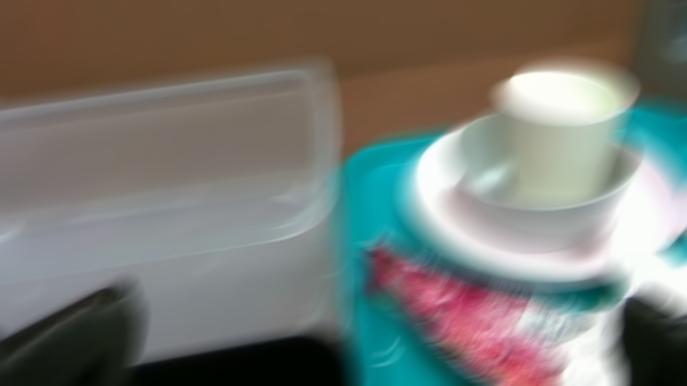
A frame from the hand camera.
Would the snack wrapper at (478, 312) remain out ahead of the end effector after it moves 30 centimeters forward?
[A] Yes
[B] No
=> [B] No
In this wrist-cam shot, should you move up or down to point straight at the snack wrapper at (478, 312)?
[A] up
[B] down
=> [B] down
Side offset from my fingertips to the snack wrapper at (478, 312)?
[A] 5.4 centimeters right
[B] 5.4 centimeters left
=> [A] 5.4 centimeters right
